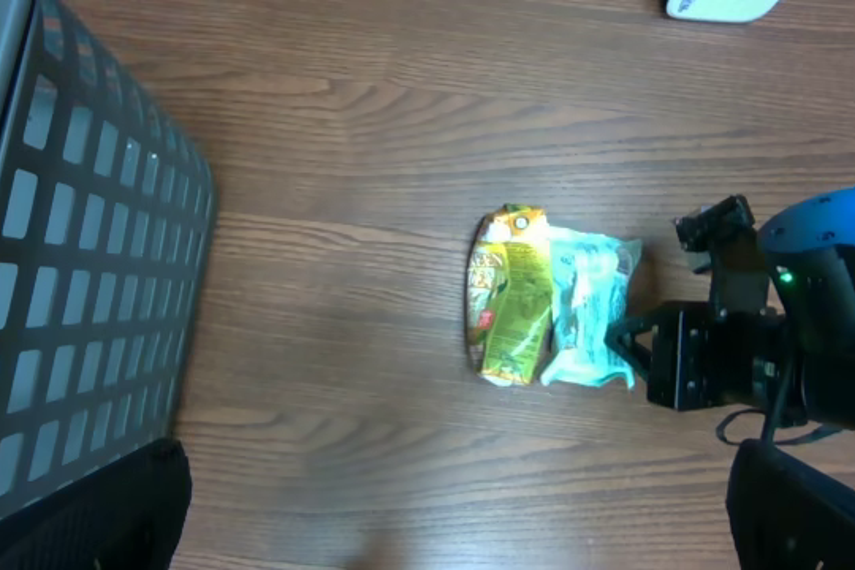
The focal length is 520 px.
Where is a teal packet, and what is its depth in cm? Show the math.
Location: (594, 260)
Opposite edges: (587, 384), (595, 234)
Span in pixels = √((595 - 587)² + (384 - 234)²) = 150 px
True span ≈ 12.2 cm
Distance = focal length · true span / span in pixels = 520 · 12.2 / 150 = 42.3 cm
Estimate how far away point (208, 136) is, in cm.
43.6
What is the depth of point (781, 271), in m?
0.242
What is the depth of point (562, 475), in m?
0.431
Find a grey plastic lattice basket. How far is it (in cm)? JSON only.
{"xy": [79, 195], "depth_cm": 23.0}
